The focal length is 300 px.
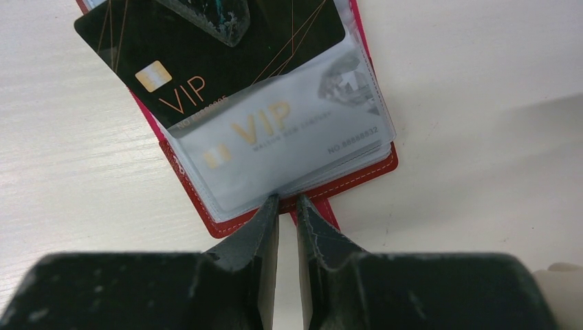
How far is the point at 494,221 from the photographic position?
174mm

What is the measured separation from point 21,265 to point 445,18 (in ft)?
0.784

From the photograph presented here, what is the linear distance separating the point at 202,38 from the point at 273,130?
4.6cm

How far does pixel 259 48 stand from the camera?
0.385 ft

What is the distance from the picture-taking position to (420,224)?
0.168 metres

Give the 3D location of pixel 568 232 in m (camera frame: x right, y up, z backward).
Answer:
(0.173, -0.041, -0.182)

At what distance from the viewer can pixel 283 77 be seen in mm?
124

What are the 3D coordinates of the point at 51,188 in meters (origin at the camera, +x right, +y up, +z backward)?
(-0.113, -0.011, -0.139)

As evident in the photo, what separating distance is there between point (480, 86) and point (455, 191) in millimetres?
56

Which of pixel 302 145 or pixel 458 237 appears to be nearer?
pixel 302 145

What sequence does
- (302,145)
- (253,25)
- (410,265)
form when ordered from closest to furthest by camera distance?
(410,265), (253,25), (302,145)

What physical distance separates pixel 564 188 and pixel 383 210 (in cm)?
10.9

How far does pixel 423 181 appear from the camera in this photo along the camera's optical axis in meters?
0.160

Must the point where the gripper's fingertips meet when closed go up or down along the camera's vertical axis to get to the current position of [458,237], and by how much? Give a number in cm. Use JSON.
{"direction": "down", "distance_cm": 2.5}

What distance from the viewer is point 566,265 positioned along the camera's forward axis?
19.1cm

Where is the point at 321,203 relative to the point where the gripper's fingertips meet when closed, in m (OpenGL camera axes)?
(0.018, -0.003, -0.008)

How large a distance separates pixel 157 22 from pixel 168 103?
0.098 feet

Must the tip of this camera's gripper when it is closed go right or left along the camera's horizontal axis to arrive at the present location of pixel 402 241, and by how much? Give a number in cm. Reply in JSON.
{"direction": "right", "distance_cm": 6.6}

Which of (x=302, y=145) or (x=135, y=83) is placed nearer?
(x=135, y=83)

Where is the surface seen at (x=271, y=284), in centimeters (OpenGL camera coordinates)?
(-0.6, -4.1, -10.3)

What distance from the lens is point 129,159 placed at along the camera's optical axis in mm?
139

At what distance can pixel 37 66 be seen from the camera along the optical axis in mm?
122

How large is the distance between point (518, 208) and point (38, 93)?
25.2cm

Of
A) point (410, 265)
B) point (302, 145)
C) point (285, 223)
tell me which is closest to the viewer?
point (410, 265)

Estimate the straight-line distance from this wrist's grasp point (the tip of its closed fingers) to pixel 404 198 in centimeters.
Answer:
6.5

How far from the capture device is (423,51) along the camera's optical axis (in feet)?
0.451

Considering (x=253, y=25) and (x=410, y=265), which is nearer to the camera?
(x=410, y=265)
